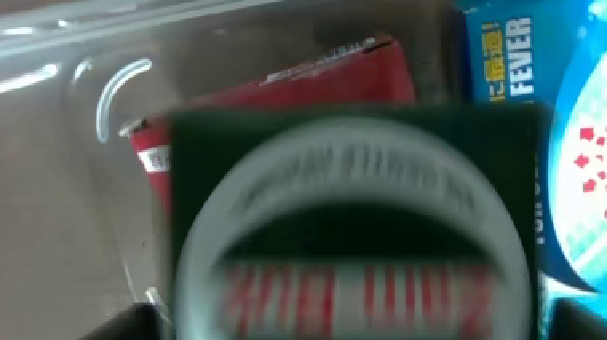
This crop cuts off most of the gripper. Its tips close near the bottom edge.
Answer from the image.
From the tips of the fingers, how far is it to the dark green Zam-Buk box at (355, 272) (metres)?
Approx. 0.020 m

